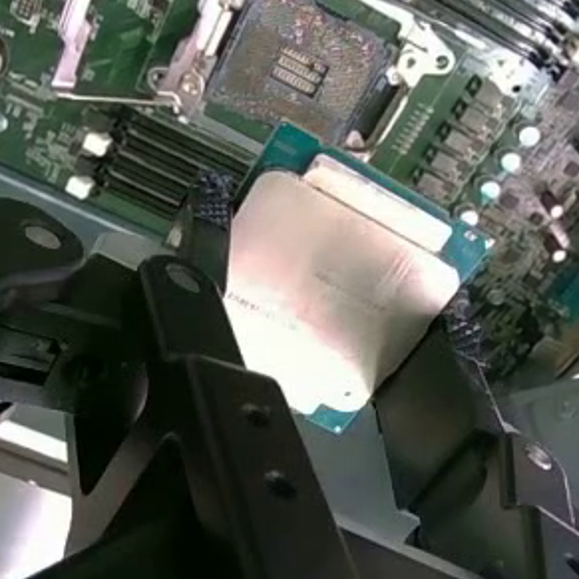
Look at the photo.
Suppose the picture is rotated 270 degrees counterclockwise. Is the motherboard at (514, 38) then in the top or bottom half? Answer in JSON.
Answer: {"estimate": "bottom"}
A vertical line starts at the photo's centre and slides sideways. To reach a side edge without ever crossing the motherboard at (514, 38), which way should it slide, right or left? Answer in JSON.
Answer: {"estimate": "left"}
